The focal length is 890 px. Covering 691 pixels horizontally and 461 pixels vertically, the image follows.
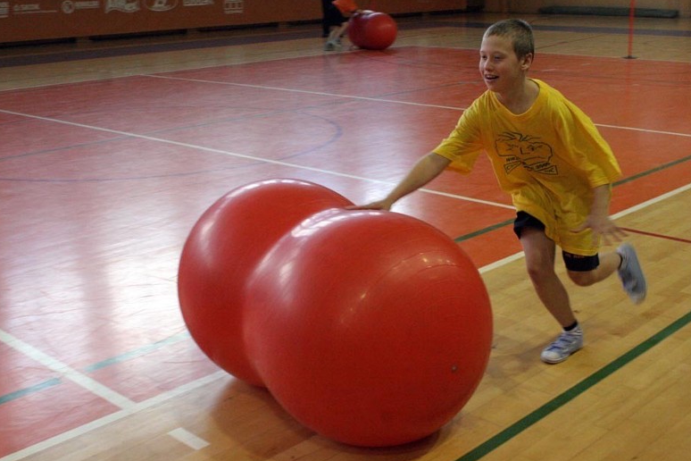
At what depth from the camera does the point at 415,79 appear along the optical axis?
14.2 meters

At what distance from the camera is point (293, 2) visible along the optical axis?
76.8ft

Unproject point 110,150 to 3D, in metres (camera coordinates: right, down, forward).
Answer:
(-2.49, -0.85, 9.34)

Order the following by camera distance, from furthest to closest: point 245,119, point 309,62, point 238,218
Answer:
point 309,62
point 245,119
point 238,218

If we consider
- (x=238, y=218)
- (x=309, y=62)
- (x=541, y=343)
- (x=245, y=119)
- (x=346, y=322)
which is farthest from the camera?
(x=309, y=62)

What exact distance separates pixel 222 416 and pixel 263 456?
1.23 feet

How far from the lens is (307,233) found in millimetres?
3411

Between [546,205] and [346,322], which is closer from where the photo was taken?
[346,322]

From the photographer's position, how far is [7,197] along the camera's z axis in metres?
7.50

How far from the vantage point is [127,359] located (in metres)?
4.31

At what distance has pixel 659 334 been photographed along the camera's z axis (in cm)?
446

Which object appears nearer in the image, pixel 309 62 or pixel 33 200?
pixel 33 200

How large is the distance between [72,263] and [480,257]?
8.67ft

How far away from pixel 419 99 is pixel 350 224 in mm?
9096

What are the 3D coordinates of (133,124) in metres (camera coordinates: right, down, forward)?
(-2.60, -1.30, 10.83)

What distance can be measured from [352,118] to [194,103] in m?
2.64

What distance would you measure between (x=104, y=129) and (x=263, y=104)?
2.36 meters

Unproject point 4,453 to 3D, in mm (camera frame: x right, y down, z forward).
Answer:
(-1343, 876, 3476)

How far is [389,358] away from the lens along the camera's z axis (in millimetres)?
3102

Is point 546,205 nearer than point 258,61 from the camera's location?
Yes

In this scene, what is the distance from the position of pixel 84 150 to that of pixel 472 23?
17559 mm

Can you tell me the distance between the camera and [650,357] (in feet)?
13.8

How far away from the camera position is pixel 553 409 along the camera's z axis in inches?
147
